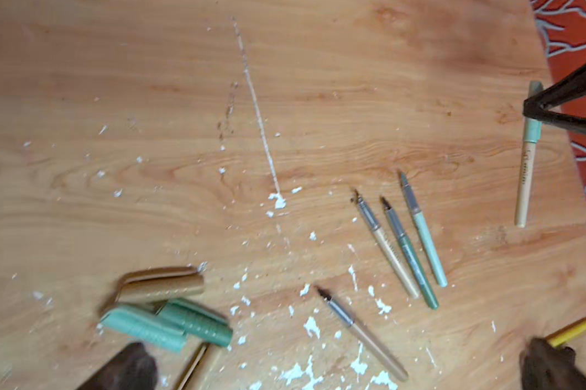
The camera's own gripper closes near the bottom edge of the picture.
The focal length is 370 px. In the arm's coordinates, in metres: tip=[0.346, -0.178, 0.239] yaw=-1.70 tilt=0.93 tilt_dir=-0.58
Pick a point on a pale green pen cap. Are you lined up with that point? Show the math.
Pale green pen cap: pixel (533, 127)
Where the gripper would land, going straight down: (177, 317)
Offset right in the image ≈ 0.305 m
Offset up in the image ≈ 0.161 m
Image right, in the arm's axes = (cos(yaw), sin(yaw)) = (cos(-1.70), sin(-1.70)) = (-0.129, -0.992)
Image up, in the arm's axes = (-sin(yaw), cos(yaw)) = (0.992, -0.129)
Move = offset right * image right + offset up * image up = 0.305 * (-0.129, -0.992) + 0.161 * (0.992, -0.129) = (0.120, -0.323) m
Goal = tip + move = (0.346, -0.178) + (0.120, -0.323) = (0.466, -0.501) m
Distance to move = sqrt(0.120^2 + (-0.323)^2) = 0.345 m
Lined up (within 0.02 m)? 0.345 >= 0.02, so no
